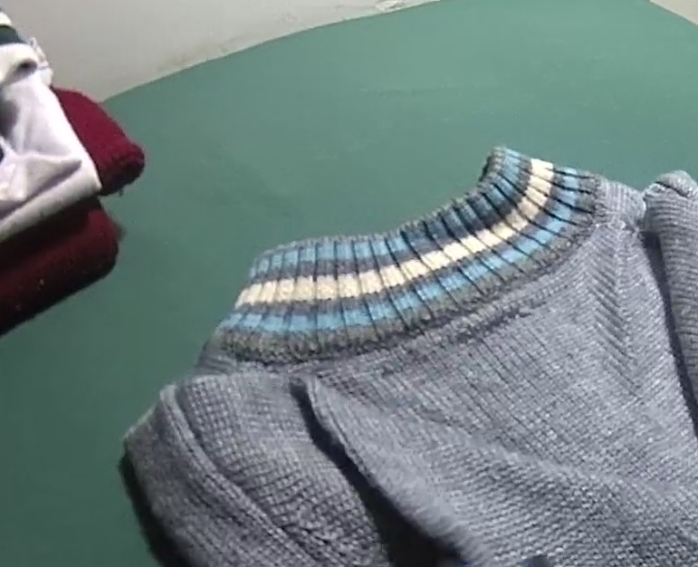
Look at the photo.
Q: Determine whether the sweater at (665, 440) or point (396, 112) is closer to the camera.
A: the sweater at (665, 440)
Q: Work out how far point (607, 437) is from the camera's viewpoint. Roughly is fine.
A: 19 cm
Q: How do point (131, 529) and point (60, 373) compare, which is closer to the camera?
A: point (131, 529)
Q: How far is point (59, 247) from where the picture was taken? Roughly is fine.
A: 28 cm
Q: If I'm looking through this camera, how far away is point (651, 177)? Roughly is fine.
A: 32 cm
